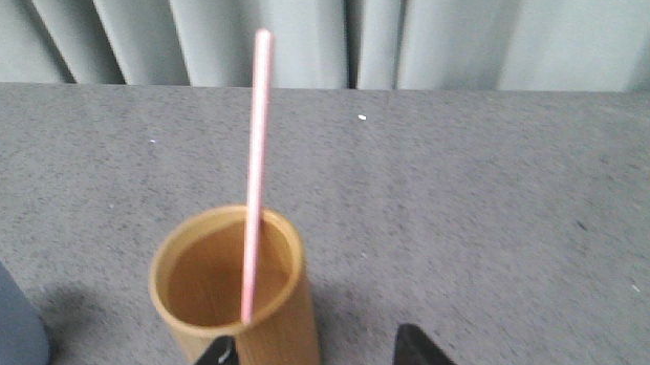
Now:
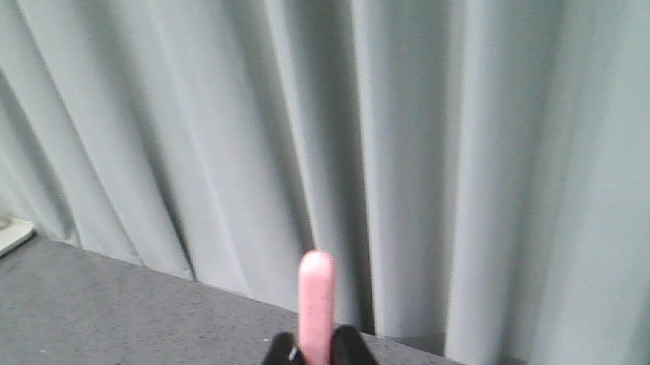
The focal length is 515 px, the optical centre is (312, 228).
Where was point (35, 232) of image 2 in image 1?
out of view
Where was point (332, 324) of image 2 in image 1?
moved
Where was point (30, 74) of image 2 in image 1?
out of view
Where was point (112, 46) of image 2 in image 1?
out of view
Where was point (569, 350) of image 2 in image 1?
[287, 44]
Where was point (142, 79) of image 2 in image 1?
out of view
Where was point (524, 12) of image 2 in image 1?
out of view
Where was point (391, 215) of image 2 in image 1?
out of view
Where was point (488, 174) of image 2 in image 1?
out of view
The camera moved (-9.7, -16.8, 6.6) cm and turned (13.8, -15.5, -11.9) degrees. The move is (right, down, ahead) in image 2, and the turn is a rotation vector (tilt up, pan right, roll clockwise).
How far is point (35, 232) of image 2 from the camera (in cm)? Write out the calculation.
In image 1: out of view, so can't triangulate
Depth: about 88.6 cm
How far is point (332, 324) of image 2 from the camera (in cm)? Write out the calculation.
In image 1: it moved, so can't triangulate
Depth: about 10.5 cm
